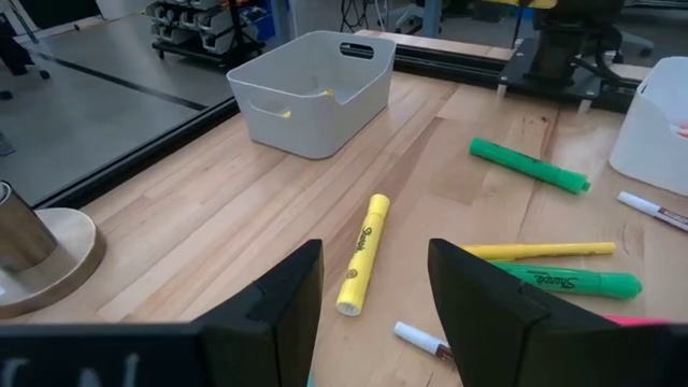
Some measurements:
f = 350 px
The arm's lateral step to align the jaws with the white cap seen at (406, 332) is 3.0 cm right.
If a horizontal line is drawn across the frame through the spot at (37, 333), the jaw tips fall above it.
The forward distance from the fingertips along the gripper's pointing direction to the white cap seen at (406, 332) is 9.3 cm.
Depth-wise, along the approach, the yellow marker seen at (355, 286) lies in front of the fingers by 11.8 cm.
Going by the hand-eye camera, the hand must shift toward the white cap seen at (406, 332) down.
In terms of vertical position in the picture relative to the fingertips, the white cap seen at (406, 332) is further down.
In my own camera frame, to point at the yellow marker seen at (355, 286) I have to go down.
